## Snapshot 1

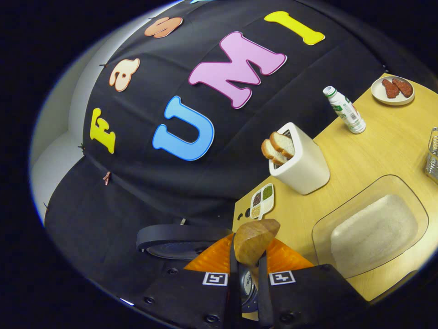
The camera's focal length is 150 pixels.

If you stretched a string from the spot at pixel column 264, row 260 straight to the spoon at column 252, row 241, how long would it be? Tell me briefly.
2.0 cm
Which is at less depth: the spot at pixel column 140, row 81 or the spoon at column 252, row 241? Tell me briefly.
Closer: the spoon at column 252, row 241
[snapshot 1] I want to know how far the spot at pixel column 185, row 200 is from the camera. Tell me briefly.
About 90.8 cm from the camera.
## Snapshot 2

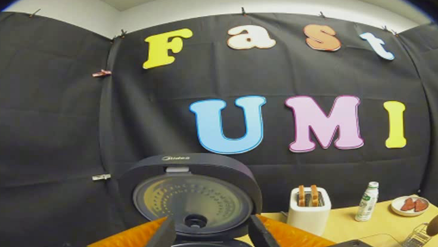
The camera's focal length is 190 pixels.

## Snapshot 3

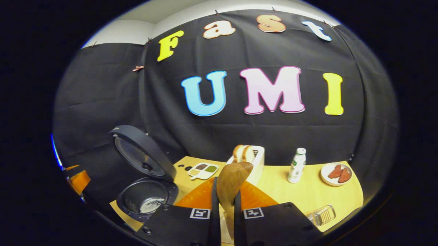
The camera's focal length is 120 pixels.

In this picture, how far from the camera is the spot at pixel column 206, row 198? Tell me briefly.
Somewhere near 8.5 cm.
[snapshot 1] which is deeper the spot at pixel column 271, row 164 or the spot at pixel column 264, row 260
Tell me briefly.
The spot at pixel column 271, row 164, by depth.
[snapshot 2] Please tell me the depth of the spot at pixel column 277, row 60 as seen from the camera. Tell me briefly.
Looks like 78.6 cm.
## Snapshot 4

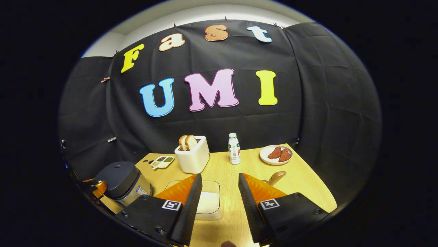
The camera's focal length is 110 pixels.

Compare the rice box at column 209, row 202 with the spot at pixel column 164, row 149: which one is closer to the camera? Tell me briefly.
The rice box at column 209, row 202 is closer to the camera.
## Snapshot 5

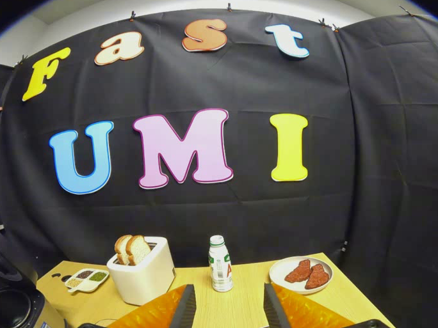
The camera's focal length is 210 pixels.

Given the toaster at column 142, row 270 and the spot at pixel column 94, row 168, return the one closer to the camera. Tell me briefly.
The toaster at column 142, row 270 is in front.
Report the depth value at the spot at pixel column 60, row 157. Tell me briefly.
68.4 cm from the camera.
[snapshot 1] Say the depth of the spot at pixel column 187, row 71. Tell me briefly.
52.2 cm, roughly.
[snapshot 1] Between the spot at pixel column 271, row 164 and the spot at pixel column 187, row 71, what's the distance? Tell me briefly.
Around 57.2 cm.
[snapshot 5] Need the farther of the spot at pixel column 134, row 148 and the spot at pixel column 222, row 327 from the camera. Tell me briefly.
The farther one is the spot at pixel column 134, row 148.
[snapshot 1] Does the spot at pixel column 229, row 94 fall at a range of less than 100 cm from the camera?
Yep.
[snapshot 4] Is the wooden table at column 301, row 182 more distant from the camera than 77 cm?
Nope.
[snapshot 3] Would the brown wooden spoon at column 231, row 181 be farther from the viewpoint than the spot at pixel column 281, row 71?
Nope.
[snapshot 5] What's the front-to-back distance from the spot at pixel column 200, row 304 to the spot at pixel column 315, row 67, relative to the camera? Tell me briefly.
My estimate is 40.1 cm.
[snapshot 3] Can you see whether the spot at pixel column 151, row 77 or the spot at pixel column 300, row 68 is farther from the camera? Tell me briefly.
I'd go with the spot at pixel column 151, row 77.
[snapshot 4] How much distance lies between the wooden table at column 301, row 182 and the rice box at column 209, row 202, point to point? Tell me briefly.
My estimate is 39.5 cm.
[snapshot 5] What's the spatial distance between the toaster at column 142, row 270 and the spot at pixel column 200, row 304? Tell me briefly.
Looks like 19.6 cm.
